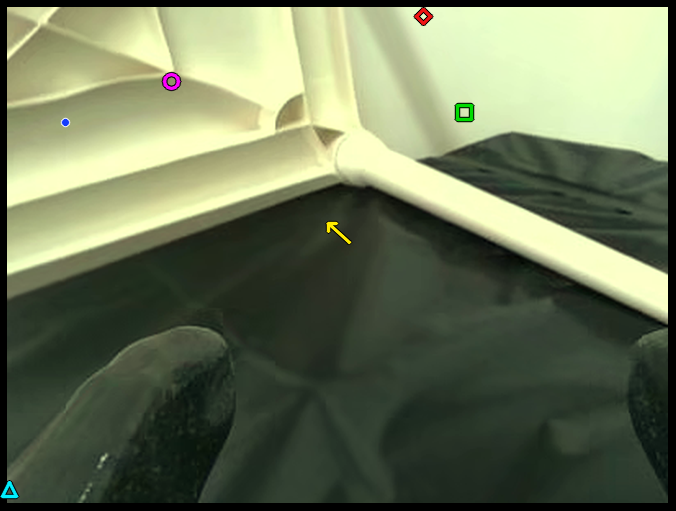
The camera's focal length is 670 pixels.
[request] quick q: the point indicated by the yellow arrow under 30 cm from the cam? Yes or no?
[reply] No.
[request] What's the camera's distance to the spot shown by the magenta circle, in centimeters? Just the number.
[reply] 51.8
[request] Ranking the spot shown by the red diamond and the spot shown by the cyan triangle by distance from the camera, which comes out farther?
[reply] spot shown by the red diamond
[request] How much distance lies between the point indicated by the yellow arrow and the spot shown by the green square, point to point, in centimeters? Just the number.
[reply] 31.4
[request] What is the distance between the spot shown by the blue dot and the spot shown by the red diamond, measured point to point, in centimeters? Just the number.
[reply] 38.8
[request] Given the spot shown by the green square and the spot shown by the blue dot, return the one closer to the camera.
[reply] spot shown by the blue dot
